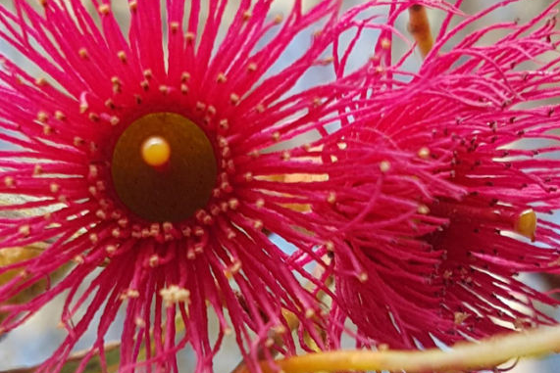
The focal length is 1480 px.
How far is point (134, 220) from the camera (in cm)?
10.8
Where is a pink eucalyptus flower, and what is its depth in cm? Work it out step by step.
Position in the image: (470, 180)
Endpoints: (373, 345), (558, 1)
Span in the image = sqrt((558 - 373)**2 + (345 - 1)**2) = 391 px
Real span ~ 2.7 cm
Distance from the camera = focal length * real span / span in the image = 1480 * 2.7 / 391 = 10.2 cm
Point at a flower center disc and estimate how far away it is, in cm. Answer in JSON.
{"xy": [164, 167], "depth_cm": 10.6}
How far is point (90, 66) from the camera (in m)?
0.108
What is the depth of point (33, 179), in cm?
10.8
